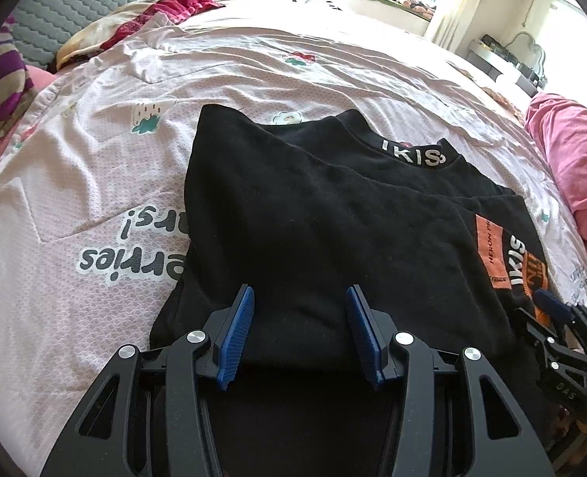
Q: Could you check which is nearer to the camera, the black sweatshirt at (318, 219) or the pale pink printed bedsheet at (101, 172)?
A: The black sweatshirt
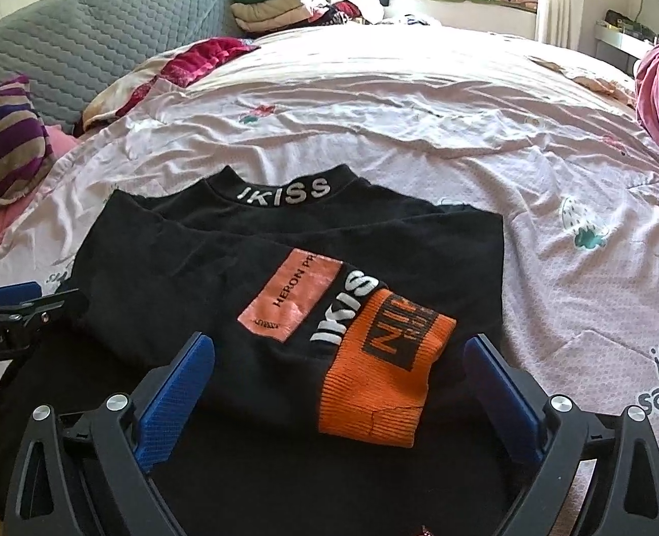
Q: Could you check which is nearer to the camera, the spot at pixel (462, 420) or the pale pink sheet at (569, 161)?
A: The spot at pixel (462, 420)
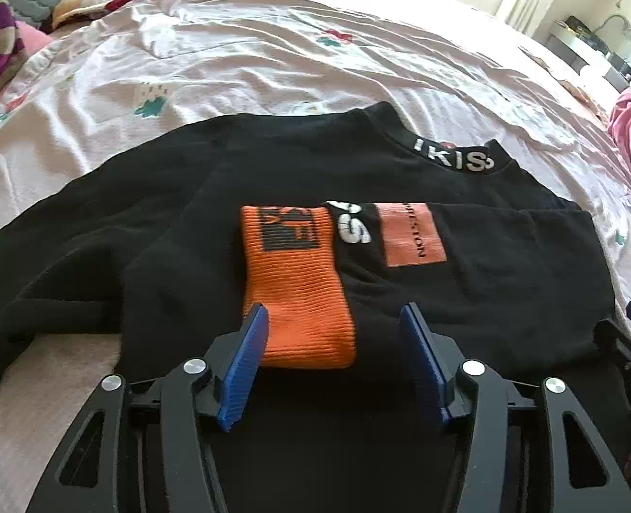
Q: Could you check which is nearer to the camera, the white-lettered collar at (454, 157) or the spot at pixel (173, 182)?
A: The spot at pixel (173, 182)
